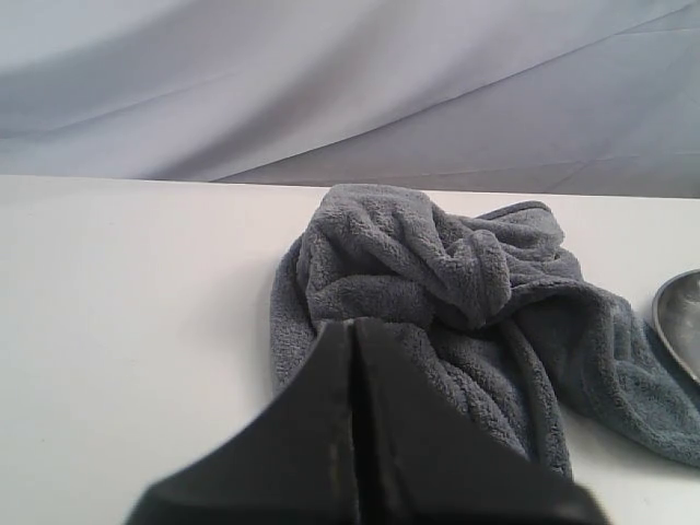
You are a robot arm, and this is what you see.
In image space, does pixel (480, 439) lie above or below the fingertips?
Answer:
Below
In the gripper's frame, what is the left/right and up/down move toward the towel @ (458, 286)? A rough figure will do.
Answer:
7 cm right, then 8 cm down
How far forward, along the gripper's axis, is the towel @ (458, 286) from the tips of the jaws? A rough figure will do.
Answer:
Approximately 22 cm
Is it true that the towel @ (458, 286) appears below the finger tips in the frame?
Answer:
No
